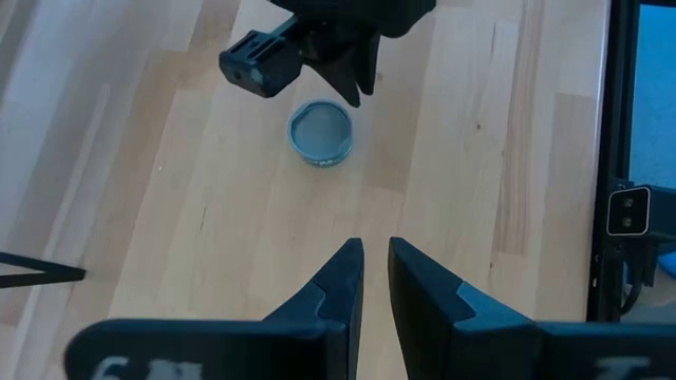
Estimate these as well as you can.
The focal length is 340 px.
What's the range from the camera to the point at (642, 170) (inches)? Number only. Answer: 13.7
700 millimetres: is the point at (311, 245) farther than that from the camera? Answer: No.
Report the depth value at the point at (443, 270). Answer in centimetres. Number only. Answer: 8.0
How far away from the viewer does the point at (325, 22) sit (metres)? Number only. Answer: 0.233
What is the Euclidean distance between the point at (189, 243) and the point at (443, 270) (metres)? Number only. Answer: 0.342
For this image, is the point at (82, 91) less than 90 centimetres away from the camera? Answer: Yes.
